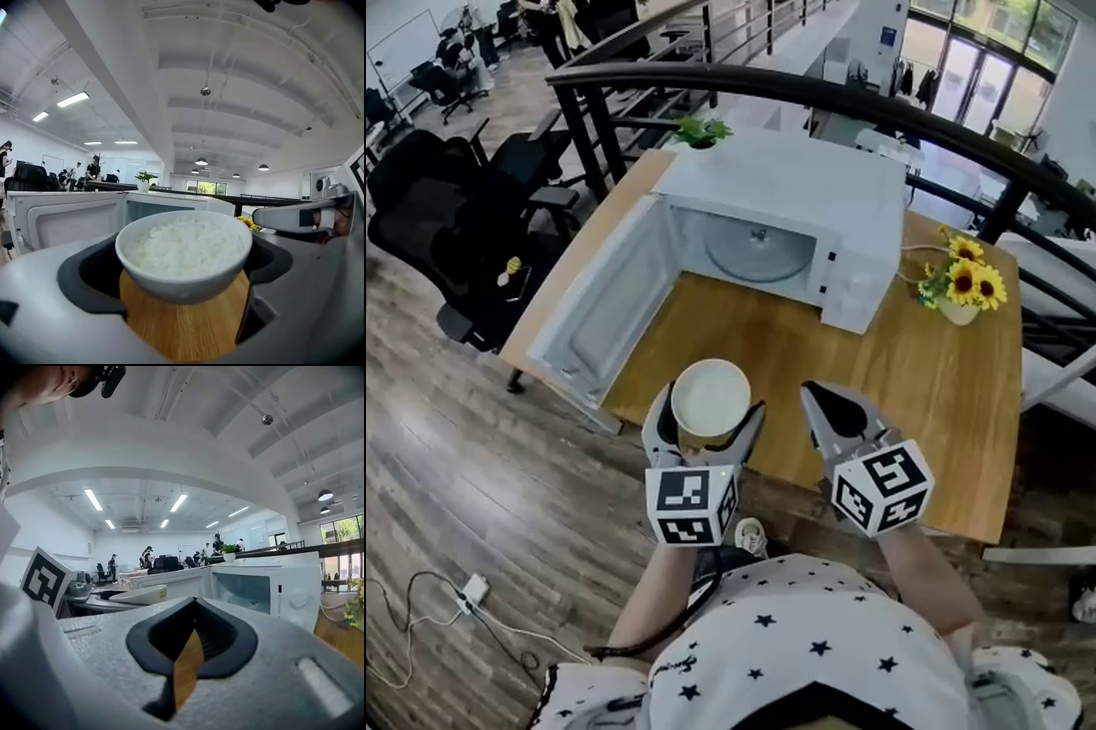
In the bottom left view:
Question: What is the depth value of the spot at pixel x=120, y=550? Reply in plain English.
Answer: The camera is 5.06 m from the spot at pixel x=120, y=550.

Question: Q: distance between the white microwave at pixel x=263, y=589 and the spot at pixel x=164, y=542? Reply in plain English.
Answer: approx 4.95 m

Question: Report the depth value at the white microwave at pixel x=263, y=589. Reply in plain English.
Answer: 0.44 m, roughly.

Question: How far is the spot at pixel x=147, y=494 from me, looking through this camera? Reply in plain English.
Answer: It's 3.45 m away.

